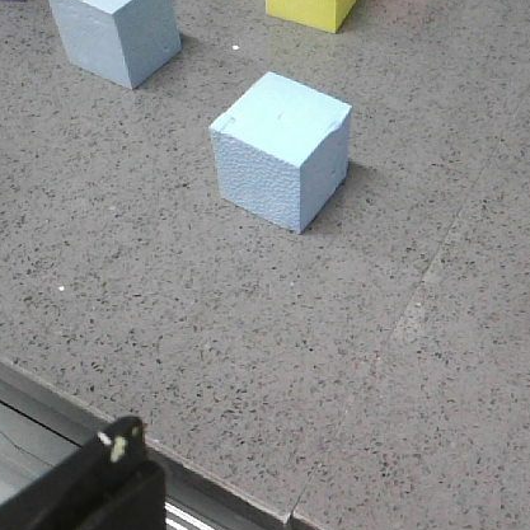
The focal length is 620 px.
From this photo, how wide is the pebbled block at (281, 150)? Roughly is fine.
9 centimetres
Between the smooth block at (117, 34) and the pebbled block at (281, 150), which is further from where the shot was taken?
the smooth block
What's the straight distance from the smooth block at (117, 34) over to the pebbled block at (281, 150)? Roughly is fine.
17 centimetres
